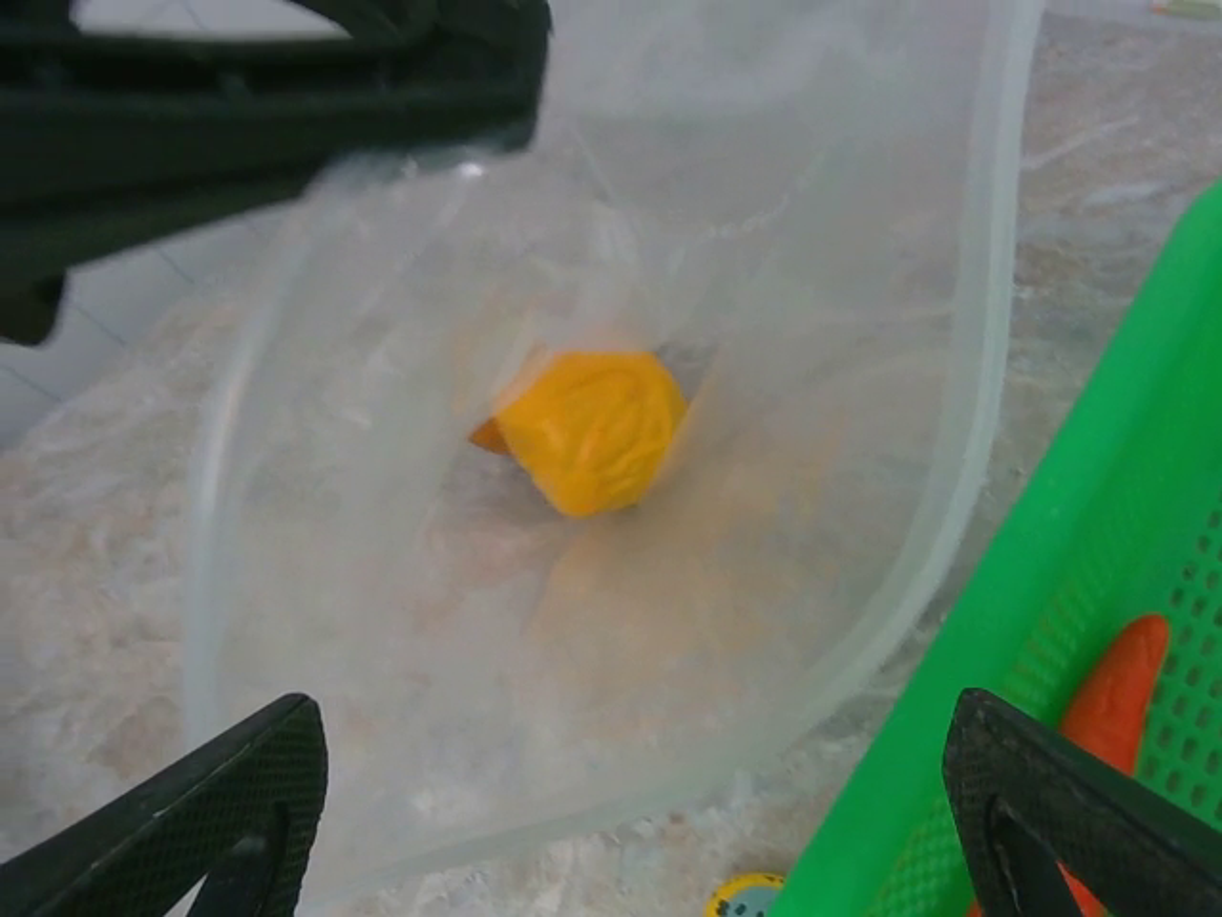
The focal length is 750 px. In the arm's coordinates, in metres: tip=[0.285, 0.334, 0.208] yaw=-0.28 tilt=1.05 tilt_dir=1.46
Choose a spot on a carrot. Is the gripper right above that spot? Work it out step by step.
Carrot: pixel (1104, 717)
Going straight down, the gripper lands at: (797, 860)
Gap right in the image ≈ 0.100 m
Gap up in the image ≈ 0.034 m
Image right, in the arm's axes = (cos(yaw), sin(yaw)) = (cos(-0.28), sin(-0.28)) = (0.961, -0.276)
Image up, in the arm's axes = (-sin(yaw), cos(yaw)) = (0.276, 0.961)
Move = gap right · image right + gap up · image up = 0.100 · (0.961, -0.276) + 0.034 · (0.276, 0.961) = (0.105, 0.005) m
Goal = tip + move = (0.285, 0.334) + (0.105, 0.005) = (0.390, 0.339) m
Length of the move = √(0.105² + 0.005²) = 0.105 m
Lined up (within 0.02 m)? 0.105 ≥ 0.02, so no
